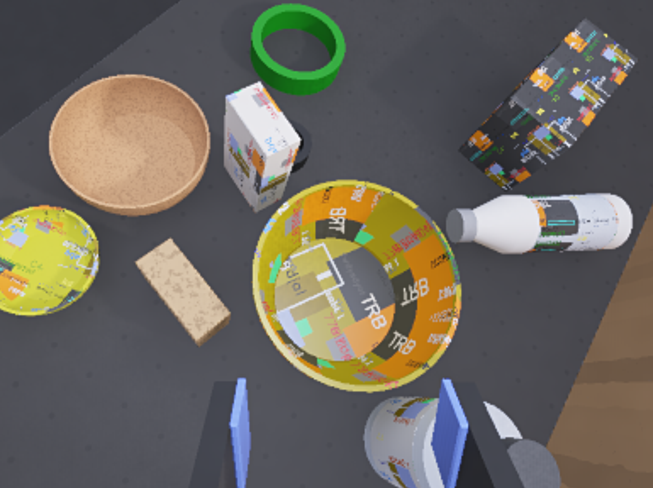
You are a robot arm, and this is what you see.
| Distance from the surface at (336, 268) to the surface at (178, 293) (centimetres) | 14.1 |
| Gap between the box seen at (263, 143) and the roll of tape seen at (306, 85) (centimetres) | 7.8 |
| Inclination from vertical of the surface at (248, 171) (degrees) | 0 |
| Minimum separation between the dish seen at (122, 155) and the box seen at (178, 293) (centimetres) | 3.3 |
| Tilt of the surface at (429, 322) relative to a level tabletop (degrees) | 76 |
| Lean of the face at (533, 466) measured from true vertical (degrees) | 90 |
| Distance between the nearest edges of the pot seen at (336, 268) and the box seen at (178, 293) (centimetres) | 1.9 |
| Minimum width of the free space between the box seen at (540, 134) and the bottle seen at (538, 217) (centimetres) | 1.7 |
